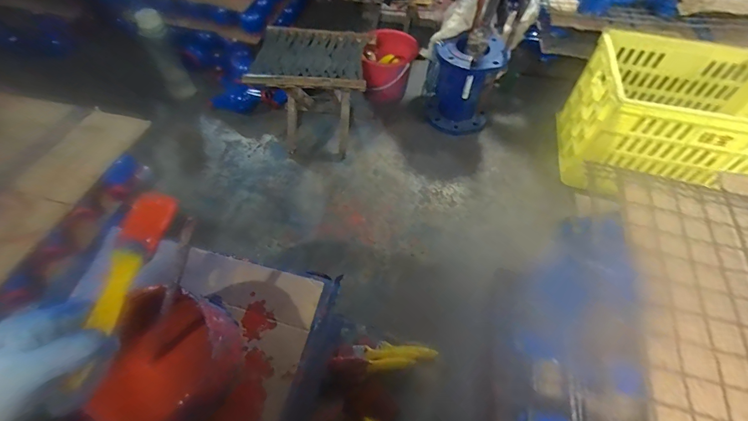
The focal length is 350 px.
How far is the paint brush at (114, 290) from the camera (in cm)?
30.7
